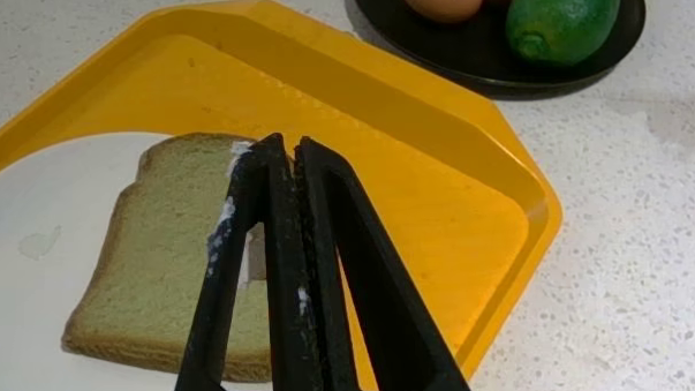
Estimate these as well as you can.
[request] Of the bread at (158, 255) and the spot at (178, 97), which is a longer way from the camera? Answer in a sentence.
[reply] Seen from the camera, of the bread at (158, 255) and the spot at (178, 97) the further one is the spot at (178, 97).
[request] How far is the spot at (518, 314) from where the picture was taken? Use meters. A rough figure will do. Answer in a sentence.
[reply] The spot at (518, 314) sits 0.42 meters from the camera.
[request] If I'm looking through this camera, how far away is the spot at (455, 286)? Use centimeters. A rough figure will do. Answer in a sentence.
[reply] The camera sees the spot at (455, 286) at a depth of 42 centimeters.
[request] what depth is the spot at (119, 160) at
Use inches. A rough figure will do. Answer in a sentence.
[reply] From where the picture was taken, the spot at (119, 160) is about 17 inches away.
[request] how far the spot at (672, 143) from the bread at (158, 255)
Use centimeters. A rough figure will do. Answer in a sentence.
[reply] The actual distance between the spot at (672, 143) and the bread at (158, 255) is close to 33 centimeters.
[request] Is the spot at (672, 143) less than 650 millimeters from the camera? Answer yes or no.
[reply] Yes
